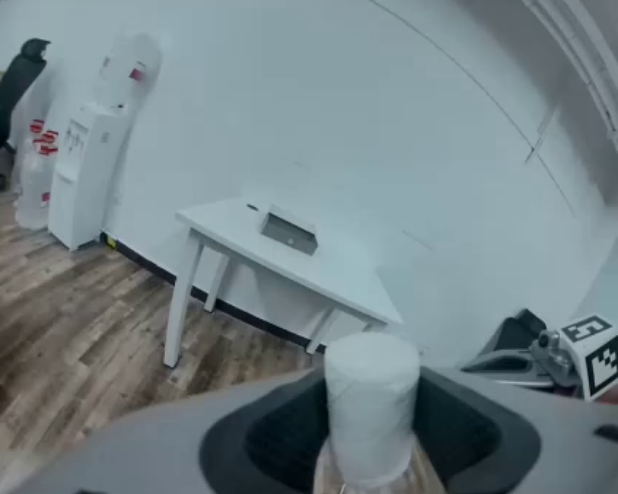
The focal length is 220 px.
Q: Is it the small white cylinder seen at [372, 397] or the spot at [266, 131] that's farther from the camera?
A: spot at [266, 131]
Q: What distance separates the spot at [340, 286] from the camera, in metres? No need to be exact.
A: 0.81
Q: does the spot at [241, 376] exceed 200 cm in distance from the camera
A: No.
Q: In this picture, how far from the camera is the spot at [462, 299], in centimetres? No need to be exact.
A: 136
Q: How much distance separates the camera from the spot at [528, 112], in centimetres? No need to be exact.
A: 90
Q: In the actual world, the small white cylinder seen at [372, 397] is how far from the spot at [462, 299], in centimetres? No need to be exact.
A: 172
